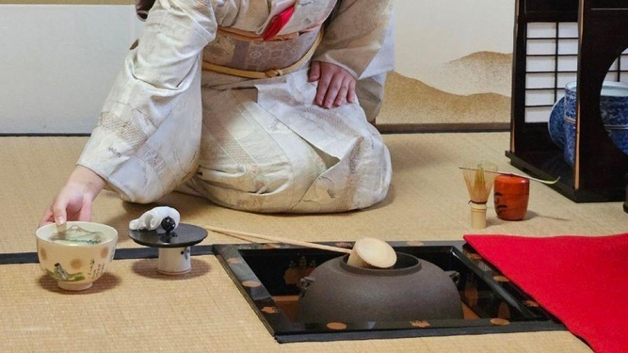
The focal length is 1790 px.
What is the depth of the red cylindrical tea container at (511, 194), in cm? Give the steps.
Edges: (511, 174), (511, 221)
Real span: about 10.4 cm
Span in pixels = 221 - 174 = 47 px
Distance = focal length * real span / span in pixels = 1790 * 10.4 / 47 = 396.1 cm
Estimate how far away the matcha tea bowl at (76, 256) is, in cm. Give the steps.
Edges: (35, 241), (117, 241)
Real span: about 14.1 cm
Span in pixels = 117 - 35 = 82 px
Distance = focal length * real span / span in pixels = 1790 * 14.1 / 82 = 307.8 cm
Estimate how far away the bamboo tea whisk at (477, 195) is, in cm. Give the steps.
Edges: (475, 163), (486, 226)
Real span: about 13.8 cm
Span in pixels = sqrt((486 - 475)^2 + (226 - 163)^2) = 64 px
Distance = focal length * real span / span in pixels = 1790 * 13.8 / 64 = 386.0 cm
